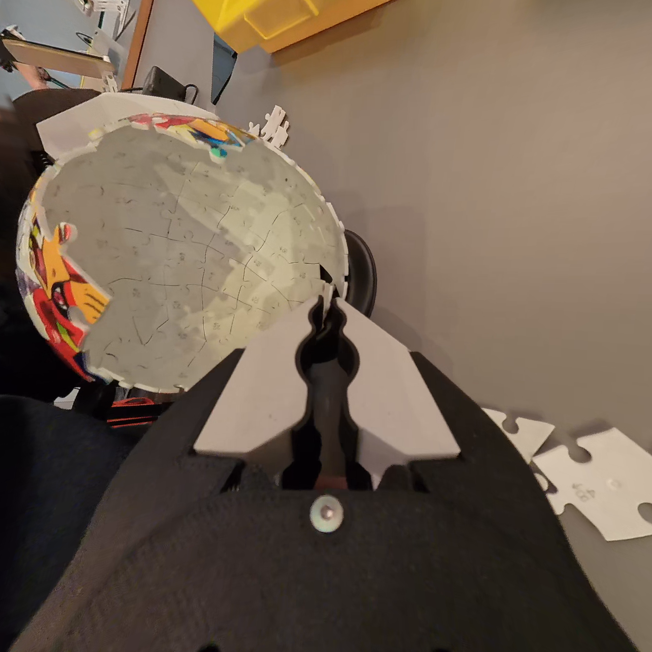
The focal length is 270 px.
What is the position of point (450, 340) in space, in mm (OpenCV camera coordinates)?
(57, 7, 126)

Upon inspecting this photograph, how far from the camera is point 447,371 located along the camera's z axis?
12.5 cm

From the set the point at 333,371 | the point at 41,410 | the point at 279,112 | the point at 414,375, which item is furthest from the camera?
the point at 279,112

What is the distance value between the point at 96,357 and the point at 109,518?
0.080 metres

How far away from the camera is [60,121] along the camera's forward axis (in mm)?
134

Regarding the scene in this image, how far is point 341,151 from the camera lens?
196 millimetres

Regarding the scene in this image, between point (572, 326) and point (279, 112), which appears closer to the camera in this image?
point (572, 326)

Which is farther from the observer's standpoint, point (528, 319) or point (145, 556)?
point (528, 319)

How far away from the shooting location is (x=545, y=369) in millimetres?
101

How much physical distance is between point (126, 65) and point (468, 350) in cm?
172.9

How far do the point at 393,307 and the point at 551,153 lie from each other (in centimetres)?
8.9

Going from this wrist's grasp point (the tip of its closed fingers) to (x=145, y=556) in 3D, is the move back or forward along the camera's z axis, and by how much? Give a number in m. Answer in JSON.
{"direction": "back", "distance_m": 0.108}

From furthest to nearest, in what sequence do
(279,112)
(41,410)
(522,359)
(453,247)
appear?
(279,112), (41,410), (453,247), (522,359)

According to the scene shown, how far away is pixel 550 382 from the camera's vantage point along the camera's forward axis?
100mm

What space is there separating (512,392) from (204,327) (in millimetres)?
162

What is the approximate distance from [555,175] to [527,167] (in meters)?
0.012

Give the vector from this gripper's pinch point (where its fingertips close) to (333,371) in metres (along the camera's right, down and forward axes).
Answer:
(0.004, 0.043, 0.018)

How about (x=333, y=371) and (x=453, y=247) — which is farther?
(x=333, y=371)

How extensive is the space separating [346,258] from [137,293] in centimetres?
11.1

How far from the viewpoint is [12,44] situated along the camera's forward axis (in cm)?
73.8

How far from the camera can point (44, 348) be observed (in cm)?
26.8

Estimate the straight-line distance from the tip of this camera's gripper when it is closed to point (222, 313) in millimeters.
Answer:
72

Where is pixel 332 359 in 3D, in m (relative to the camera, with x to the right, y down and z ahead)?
(0.004, 0.021, 0.172)

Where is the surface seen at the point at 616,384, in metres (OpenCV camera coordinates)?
(0.094, 0.019, 0.088)

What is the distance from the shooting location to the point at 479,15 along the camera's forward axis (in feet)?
0.456

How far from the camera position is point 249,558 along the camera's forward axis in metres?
0.044

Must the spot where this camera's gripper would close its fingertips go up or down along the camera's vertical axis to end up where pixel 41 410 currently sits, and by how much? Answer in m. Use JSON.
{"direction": "down", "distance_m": 0.075}
